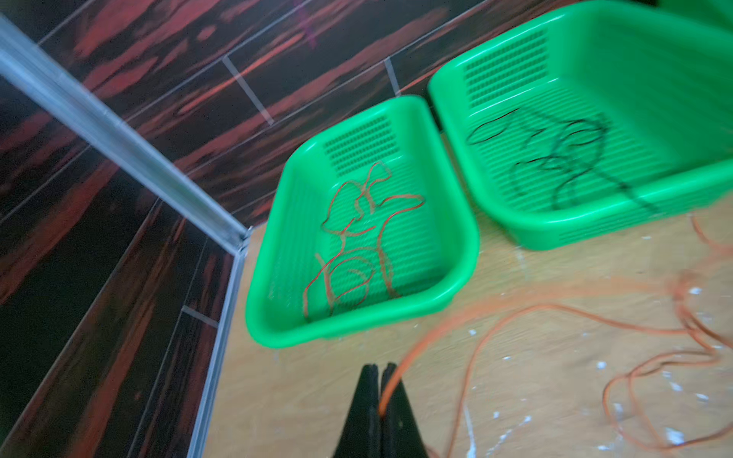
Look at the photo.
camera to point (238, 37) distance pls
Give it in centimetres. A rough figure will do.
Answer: I'd estimate 38 cm.
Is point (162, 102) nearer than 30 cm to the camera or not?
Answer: Nope
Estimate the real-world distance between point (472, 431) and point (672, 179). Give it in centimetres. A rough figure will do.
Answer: Around 25 cm.
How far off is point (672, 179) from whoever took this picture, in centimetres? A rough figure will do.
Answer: About 19 cm from the camera.
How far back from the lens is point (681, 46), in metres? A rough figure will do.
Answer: The camera is 0.28 m from point (681, 46).
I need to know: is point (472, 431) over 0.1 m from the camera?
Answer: Yep
